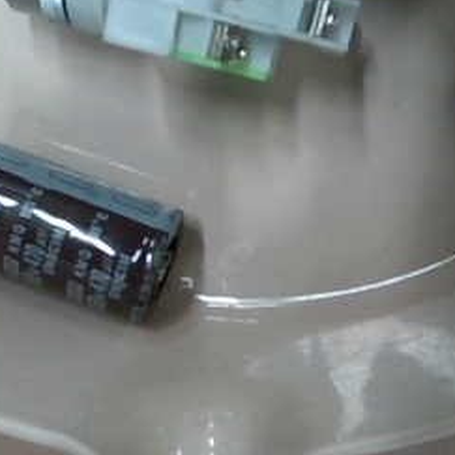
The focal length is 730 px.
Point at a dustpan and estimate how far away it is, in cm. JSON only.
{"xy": [431, 229], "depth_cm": 19.7}
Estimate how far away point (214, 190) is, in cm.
20.1
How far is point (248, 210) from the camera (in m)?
0.201
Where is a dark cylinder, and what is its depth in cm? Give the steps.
Position in the image: (66, 234)
Edges: (38, 286), (80, 176)
Apparent span = sqrt((80 - 38)**2 + (286 - 176)**2) = 118 px
Physical span ~ 3.1 cm
Depth = focal length * physical span / apparent span = 730 * 3.1 / 118 = 19.2 cm
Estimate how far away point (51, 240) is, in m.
0.183
